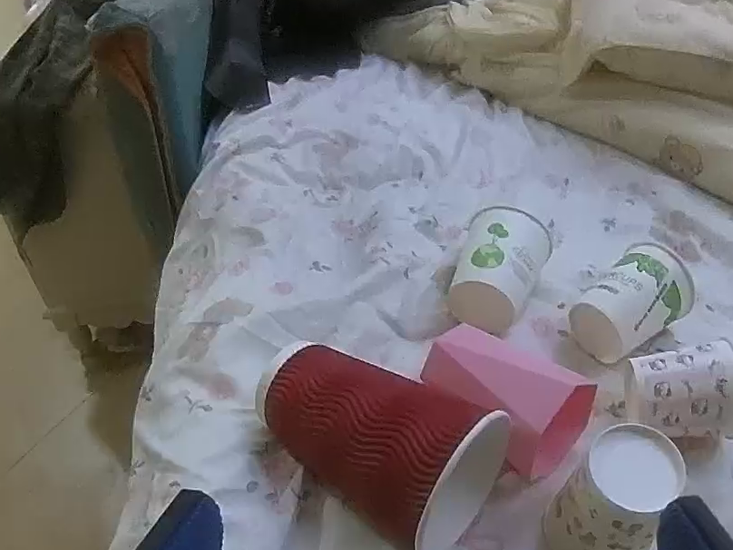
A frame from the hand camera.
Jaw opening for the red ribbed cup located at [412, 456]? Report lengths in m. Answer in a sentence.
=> The red ribbed cup located at [412, 456] has a width of 0.073 m.
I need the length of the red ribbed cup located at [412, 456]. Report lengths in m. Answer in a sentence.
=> The span of the red ribbed cup located at [412, 456] along its longest direction is 0.138 m.
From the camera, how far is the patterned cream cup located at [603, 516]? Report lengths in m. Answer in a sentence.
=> From where the picture was taken, the patterned cream cup located at [603, 516] is about 0.256 m away.
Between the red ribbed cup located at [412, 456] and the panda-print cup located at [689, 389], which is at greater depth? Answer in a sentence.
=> Comparing the red ribbed cup located at [412, 456] with the panda-print cup located at [689, 389], the object at greater depth is the panda-print cup.
